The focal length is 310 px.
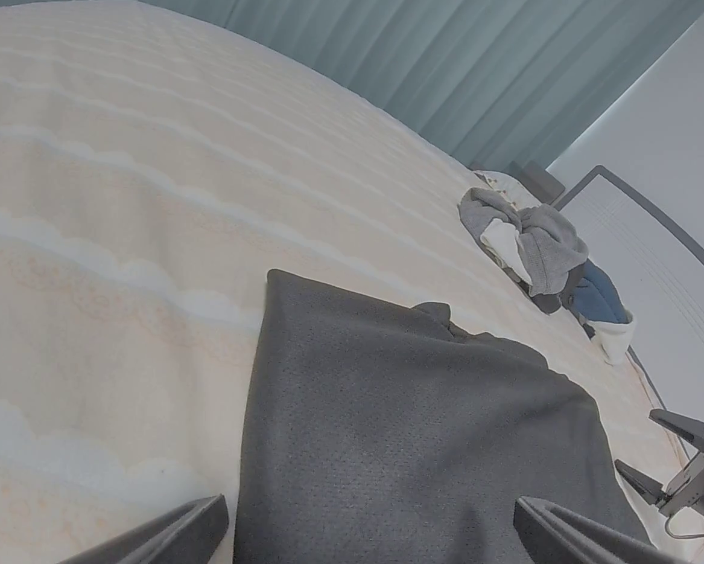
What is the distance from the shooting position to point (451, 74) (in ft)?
4.367

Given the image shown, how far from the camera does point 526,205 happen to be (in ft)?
3.457

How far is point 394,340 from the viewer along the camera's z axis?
0.143 meters

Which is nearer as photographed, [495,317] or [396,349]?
[396,349]

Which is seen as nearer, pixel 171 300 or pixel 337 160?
pixel 171 300

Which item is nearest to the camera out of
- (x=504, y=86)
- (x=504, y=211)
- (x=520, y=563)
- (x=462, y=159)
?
(x=520, y=563)

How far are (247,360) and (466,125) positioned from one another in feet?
5.675

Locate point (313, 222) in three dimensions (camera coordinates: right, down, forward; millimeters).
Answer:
(-27, -42, 223)

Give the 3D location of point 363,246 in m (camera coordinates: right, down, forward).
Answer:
(0.008, -0.027, 0.238)

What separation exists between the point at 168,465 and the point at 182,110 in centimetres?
28.7

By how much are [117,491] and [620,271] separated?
4.737 ft

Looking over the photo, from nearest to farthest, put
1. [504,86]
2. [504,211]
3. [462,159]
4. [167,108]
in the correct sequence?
[167,108] < [504,211] < [504,86] < [462,159]

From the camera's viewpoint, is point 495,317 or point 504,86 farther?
point 504,86

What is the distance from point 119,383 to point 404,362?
4.45 inches

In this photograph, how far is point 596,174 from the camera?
125.8cm

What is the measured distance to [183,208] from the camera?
16.2 centimetres

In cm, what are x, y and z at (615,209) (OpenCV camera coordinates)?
(111.2, -37.3, 110.9)

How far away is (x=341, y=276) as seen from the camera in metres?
0.193

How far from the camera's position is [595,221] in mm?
1171

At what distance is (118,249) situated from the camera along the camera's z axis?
0.396ft

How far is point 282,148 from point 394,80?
1.350 meters

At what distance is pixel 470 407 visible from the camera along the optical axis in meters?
0.139
